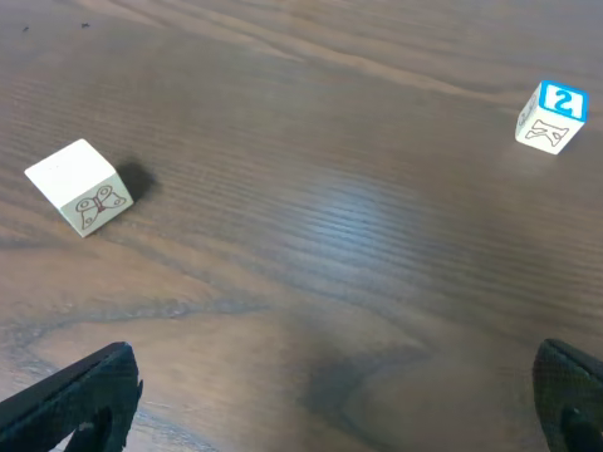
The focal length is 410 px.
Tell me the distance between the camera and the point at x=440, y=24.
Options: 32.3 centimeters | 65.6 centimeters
32.3 centimeters
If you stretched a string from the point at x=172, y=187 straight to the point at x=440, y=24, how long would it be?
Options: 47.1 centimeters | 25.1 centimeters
25.1 centimeters
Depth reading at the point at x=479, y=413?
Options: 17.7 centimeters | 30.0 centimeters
17.7 centimeters
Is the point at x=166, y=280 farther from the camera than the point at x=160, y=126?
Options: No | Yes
No
